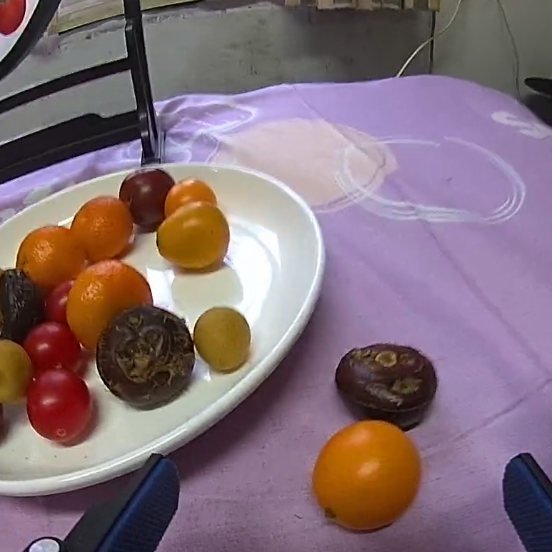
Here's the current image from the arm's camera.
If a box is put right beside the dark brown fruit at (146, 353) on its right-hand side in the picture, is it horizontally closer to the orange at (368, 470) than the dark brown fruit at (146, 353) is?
Yes
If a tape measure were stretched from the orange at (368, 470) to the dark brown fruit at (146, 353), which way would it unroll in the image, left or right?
Left
